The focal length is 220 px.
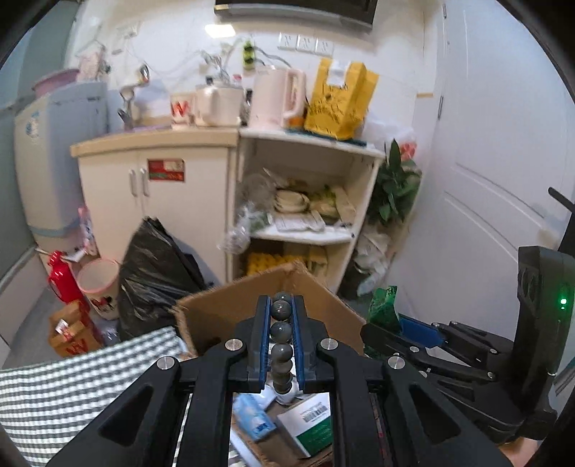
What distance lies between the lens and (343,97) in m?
0.609

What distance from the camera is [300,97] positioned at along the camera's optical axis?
596 mm

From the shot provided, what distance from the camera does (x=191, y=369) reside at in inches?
2.72

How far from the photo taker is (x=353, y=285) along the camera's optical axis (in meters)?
1.135

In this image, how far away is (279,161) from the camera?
3.337ft

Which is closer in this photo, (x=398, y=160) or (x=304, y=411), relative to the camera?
(x=304, y=411)

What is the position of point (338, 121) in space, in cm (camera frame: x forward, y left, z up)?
(64.9, -20.2, 42.6)

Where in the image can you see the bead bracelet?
[280, 332]

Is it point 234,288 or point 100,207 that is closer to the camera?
point 234,288

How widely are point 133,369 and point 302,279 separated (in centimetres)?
33.8

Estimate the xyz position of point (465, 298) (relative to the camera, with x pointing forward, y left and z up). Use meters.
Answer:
(0.547, -0.646, -0.180)

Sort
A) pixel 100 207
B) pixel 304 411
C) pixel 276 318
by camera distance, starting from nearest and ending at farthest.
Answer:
pixel 276 318, pixel 304 411, pixel 100 207

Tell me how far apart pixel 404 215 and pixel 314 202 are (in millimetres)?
422

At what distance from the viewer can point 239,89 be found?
23.13 inches

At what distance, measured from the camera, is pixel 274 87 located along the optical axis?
58.9 cm

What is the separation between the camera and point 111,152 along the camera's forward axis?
582 millimetres

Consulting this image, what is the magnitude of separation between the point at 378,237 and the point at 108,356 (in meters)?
1.118

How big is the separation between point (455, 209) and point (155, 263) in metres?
1.120
